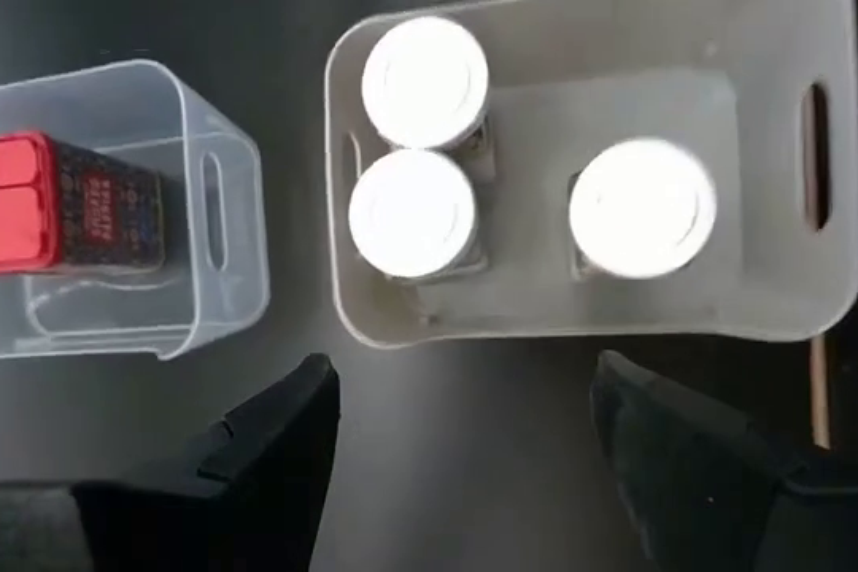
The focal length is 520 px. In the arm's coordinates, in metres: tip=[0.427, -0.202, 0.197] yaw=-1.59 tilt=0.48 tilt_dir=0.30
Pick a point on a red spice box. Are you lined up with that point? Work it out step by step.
Red spice box: at (64, 205)
Going straight down, the gripper lands at: (490, 358)
Offset right in the image ≈ -0.207 m
Offset up in the image ≈ 0.078 m
Image right, in the arm's axes = (cos(yaw), sin(yaw)) = (cos(-1.59), sin(-1.59)) = (-0.019, -1.000)
Image up, in the arm's axes = (-sin(yaw), cos(yaw)) = (1.000, -0.019)
Move = offset right × image right + offset up × image up = -0.207 × (-0.019, -1.000) + 0.078 × (1.000, -0.019) = (0.082, 0.206) m
Goal = tip + move = (0.427, -0.202) + (0.082, 0.206) = (0.509, 0.004) m
Length of the move = √(0.082² + 0.206²) = 0.222 m
Lined up (within 0.02 m)? 0.222 ≥ 0.02, so no
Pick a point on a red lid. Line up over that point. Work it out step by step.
Red lid: at (10, 167)
Going straight down, the gripper lands at: (490, 358)
Offset right in the image ≈ -0.223 m
Offset up in the image ≈ 0.094 m
Image right, in the arm's axes = (cos(yaw), sin(yaw)) = (cos(-1.59), sin(-1.59)) = (-0.019, -1.000)
Image up, in the arm's axes = (-sin(yaw), cos(yaw)) = (1.000, -0.019)
Move = offset right × image right + offset up × image up = -0.223 × (-0.019, -1.000) + 0.094 × (1.000, -0.019) = (0.098, 0.221) m
Goal = tip + move = (0.427, -0.202) + (0.098, 0.221) = (0.525, 0.019) m
Length of the move = √(0.098² + 0.221²) = 0.242 m
Lined up before the move (within 0.02 m)? 0.242 ≥ 0.02, so no
